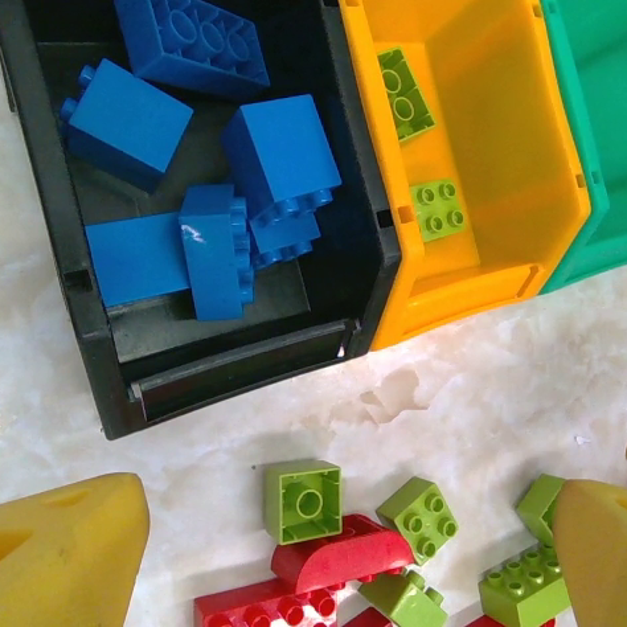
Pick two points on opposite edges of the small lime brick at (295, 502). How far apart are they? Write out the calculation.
Actual size ≈ 3.6 cm
Edges: (265, 502), (340, 502)
Size in pixels = 340 − 265 = 75 px
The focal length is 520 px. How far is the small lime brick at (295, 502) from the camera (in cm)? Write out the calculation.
Depth = focal length × actual size / size in pixels = 520 × 3.6 / 75 = 25.0 cm
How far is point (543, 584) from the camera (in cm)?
29.9
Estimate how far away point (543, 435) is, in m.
0.348
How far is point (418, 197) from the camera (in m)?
0.286
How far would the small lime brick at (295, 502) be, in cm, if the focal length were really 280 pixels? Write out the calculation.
Depth = focal length × actual size / size in pixels = 280 × 3.6 / 75 = 13.4 cm
